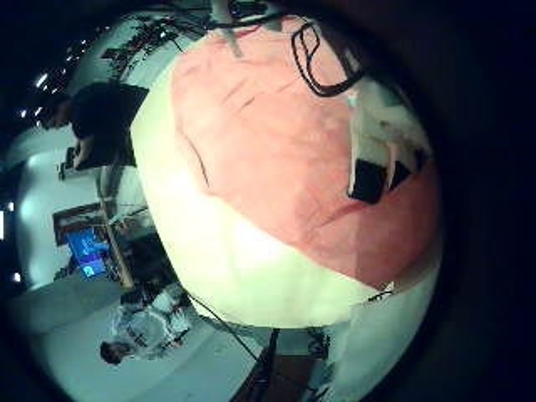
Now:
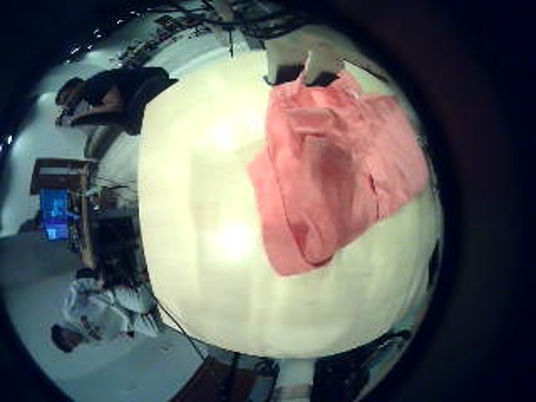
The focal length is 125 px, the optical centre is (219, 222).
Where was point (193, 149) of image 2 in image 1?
[173, 140]
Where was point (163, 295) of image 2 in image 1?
[192, 285]
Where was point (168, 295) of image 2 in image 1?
[197, 284]
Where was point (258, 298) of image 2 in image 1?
[275, 249]
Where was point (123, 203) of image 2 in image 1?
[148, 223]
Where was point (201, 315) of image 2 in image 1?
[228, 292]
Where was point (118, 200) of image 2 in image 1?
[143, 225]
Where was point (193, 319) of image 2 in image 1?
[222, 300]
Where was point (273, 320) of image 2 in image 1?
[303, 274]
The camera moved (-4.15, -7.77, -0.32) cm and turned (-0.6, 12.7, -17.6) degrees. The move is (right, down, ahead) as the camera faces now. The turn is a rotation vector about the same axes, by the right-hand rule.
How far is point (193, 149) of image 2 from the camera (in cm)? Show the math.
Match in image 1: (173, 140)
Lens distortion: too large to triangulate
Estimated depth ≈ 22.0 cm
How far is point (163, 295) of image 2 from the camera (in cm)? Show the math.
Match in image 1: (192, 285)
Lens distortion: too large to triangulate
Estimated depth ≈ 30.9 cm
